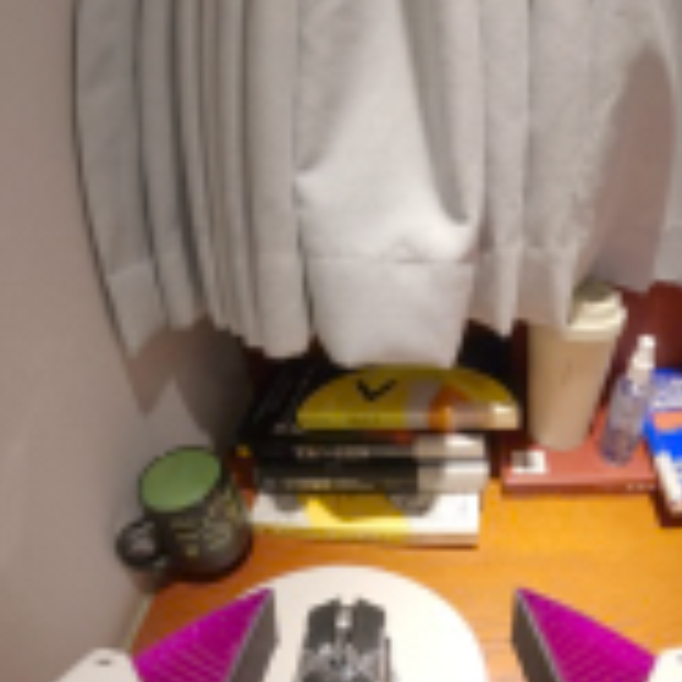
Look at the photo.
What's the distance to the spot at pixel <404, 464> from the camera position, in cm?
around 41.8 cm

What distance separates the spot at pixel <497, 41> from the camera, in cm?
around 24.4 cm

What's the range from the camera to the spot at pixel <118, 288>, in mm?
around 361 mm

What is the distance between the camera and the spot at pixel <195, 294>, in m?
around 0.414 m

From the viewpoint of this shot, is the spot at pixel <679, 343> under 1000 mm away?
yes

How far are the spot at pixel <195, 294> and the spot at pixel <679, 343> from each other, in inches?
around 21.2 in

